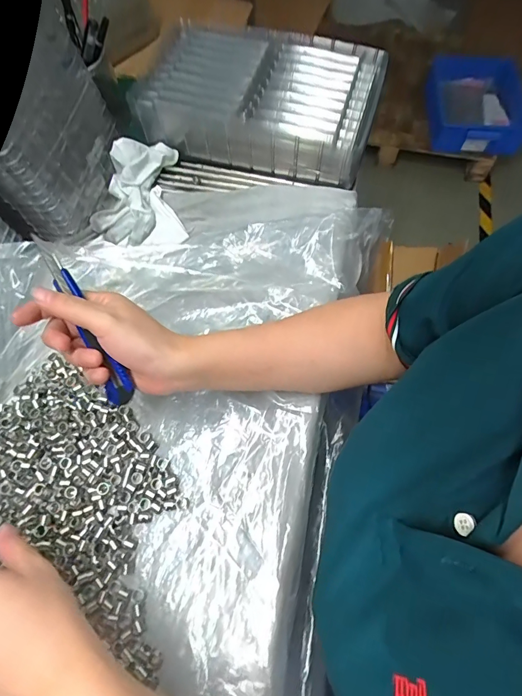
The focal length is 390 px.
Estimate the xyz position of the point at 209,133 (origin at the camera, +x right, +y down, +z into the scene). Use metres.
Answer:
(-0.063, -0.261, 0.471)

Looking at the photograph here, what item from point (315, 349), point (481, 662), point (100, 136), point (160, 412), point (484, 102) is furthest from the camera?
point (484, 102)

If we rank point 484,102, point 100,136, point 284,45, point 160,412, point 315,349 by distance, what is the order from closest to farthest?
point 315,349 → point 160,412 → point 100,136 → point 284,45 → point 484,102

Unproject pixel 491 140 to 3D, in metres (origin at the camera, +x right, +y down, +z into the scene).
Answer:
(0.819, -0.738, 1.372)

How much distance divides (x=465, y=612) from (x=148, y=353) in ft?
0.80

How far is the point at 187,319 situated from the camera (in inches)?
16.50

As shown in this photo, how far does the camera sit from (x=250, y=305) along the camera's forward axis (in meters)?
0.42

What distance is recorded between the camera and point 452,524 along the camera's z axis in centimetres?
19.5

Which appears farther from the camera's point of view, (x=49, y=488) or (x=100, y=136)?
(x=100, y=136)

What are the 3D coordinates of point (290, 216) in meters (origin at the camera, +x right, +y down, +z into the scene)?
(0.035, -0.156, 0.460)

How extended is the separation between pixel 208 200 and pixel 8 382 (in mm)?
298

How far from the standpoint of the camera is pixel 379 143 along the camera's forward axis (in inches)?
61.16

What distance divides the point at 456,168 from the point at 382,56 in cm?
113.7

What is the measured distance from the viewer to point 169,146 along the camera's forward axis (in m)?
0.50

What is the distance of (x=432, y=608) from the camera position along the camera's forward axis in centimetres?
18.9

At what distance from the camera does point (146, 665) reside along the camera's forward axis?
294mm

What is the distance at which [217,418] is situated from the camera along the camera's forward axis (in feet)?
1.23

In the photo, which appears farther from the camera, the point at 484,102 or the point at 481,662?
the point at 484,102

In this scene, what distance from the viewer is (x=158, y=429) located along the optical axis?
37.5 cm

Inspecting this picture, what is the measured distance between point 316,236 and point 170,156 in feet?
0.73

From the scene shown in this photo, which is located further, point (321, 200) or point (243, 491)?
point (321, 200)

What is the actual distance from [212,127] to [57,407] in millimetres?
361

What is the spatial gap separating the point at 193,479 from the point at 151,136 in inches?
16.81
